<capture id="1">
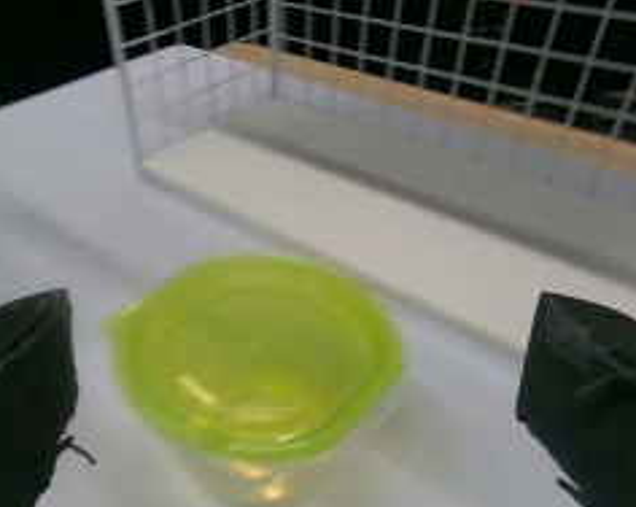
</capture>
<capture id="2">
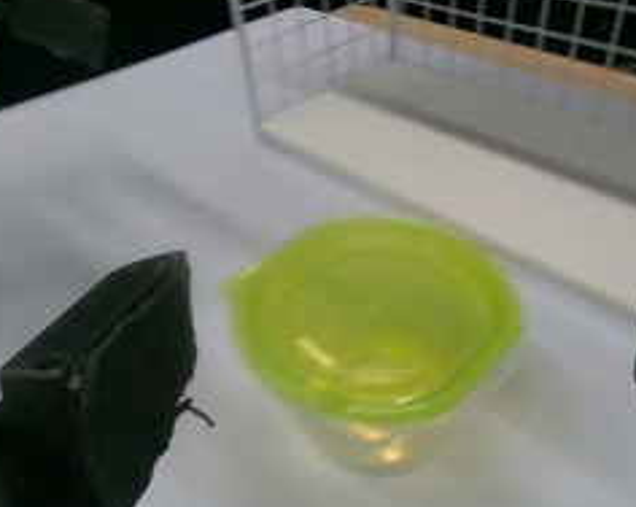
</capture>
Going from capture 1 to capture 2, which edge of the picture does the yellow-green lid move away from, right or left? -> left
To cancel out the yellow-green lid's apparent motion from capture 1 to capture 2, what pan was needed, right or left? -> right
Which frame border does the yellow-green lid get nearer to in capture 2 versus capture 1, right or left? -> right
